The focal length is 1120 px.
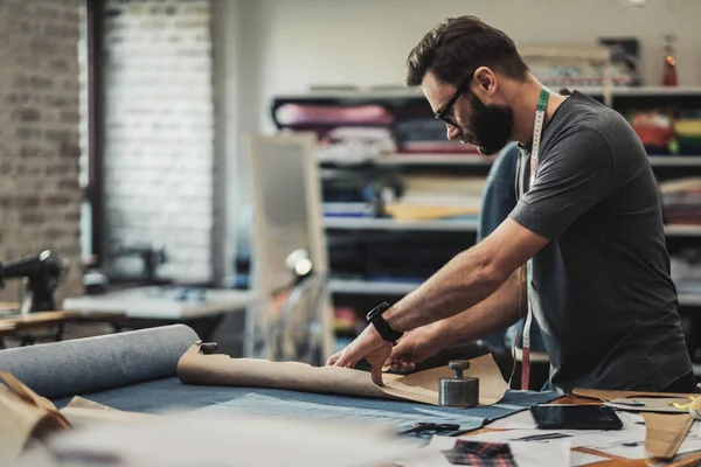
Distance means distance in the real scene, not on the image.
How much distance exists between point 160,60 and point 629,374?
5.19m

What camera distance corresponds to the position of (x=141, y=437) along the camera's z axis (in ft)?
2.91

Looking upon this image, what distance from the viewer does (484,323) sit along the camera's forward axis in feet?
9.12

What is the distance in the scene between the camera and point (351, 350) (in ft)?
7.60

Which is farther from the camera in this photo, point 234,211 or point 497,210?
point 234,211

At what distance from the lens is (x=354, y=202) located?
6789 millimetres

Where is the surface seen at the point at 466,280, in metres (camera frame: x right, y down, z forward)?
(0.25, 0.10, 2.38)

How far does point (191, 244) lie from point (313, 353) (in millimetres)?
1366

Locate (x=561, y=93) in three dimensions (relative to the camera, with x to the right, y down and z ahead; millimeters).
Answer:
(562, -372, 2973)

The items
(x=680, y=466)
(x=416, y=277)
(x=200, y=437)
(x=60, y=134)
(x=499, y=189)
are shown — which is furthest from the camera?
(x=416, y=277)

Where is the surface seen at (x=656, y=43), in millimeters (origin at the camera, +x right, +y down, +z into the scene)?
(1796, -1116, 6559)

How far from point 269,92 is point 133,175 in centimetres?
104

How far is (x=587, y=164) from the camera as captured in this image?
2.40m

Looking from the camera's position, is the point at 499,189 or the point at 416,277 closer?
the point at 499,189

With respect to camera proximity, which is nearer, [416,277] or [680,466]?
[680,466]

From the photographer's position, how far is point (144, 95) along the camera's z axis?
715 centimetres

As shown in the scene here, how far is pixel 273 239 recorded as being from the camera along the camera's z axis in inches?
242

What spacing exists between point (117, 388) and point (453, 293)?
0.73 m

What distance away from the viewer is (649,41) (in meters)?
6.57

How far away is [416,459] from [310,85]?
18.5 ft

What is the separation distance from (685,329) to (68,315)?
3535mm

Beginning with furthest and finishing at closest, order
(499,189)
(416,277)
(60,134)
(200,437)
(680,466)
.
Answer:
1. (416,277)
2. (60,134)
3. (499,189)
4. (680,466)
5. (200,437)

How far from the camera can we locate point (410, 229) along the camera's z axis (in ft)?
22.4
